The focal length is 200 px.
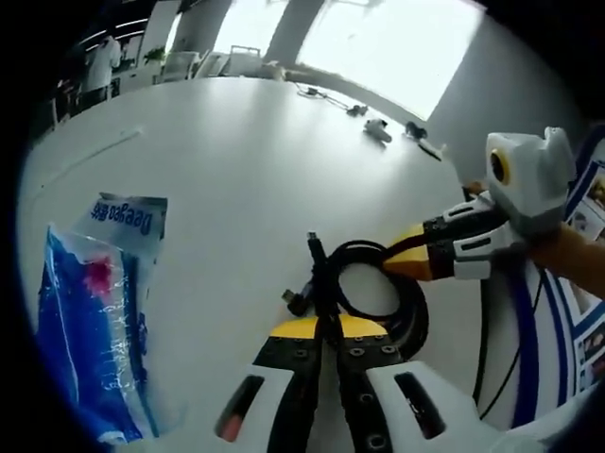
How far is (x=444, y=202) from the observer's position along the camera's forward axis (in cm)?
41.7

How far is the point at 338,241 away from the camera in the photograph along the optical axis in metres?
0.20

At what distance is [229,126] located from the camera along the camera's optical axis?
0.936ft

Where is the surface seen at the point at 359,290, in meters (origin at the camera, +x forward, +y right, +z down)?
(0.164, 0.031, 0.049)

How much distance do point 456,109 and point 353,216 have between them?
201.2cm

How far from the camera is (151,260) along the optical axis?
100 millimetres

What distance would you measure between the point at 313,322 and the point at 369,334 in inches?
1.21

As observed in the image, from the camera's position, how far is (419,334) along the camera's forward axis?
0.14 m

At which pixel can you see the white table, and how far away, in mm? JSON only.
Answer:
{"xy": [236, 161], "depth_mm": 224}

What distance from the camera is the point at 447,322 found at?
17.3cm

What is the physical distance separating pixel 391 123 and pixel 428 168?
679mm

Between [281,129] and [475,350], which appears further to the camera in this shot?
[281,129]

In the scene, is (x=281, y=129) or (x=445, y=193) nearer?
(x=281, y=129)

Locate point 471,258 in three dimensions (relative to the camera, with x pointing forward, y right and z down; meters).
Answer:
(0.120, 0.111, 0.019)

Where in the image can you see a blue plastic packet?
[90, 320]

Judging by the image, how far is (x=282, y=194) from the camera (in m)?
0.21

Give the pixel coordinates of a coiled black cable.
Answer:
[413, 302]

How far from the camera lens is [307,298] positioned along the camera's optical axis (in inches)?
5.03

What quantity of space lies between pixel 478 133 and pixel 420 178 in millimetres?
1714

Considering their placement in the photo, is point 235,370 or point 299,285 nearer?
point 235,370
